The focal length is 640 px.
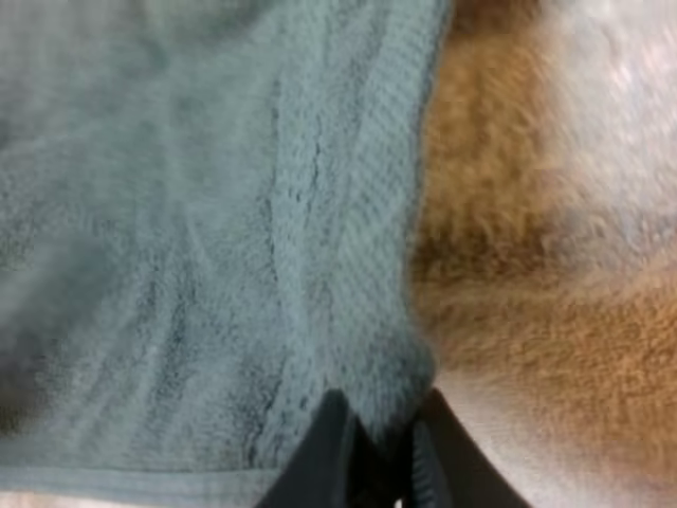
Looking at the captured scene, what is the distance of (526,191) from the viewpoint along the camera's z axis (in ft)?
0.624

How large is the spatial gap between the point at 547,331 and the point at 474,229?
0.055 metres

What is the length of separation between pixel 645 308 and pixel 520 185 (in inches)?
1.91

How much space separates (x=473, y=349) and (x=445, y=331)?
10 millimetres

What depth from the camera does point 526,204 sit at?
19.1 centimetres

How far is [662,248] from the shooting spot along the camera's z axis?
0.580 feet

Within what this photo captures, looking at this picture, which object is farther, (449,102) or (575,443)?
(449,102)

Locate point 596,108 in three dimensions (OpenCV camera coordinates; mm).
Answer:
(70, -43, 181)

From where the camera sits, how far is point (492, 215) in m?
0.195

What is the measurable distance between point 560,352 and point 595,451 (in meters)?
0.029

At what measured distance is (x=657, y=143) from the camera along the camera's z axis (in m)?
0.175

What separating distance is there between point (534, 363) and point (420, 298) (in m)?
0.053

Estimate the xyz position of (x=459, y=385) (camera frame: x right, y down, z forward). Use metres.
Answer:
(0.028, 0.030, 0.161)

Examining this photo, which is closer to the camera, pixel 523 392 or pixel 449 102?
pixel 523 392

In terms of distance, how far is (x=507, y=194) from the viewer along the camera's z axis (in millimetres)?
192

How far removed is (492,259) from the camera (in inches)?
7.38

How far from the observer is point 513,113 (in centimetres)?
19.0

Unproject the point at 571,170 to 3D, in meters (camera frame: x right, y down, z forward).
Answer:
(0.064, -0.027, 0.185)

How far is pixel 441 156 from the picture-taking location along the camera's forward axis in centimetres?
19.9
